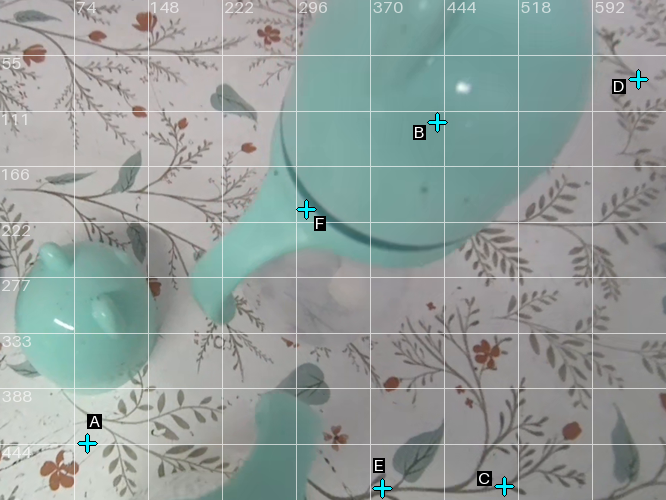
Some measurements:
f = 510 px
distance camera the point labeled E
~253 mm
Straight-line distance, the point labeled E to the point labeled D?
~283 mm
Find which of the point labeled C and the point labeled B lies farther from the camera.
The point labeled C
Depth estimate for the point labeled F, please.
~150 mm
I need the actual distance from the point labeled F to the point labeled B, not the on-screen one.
~48 mm
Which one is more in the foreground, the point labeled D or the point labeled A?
The point labeled A
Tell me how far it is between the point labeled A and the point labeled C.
~197 mm
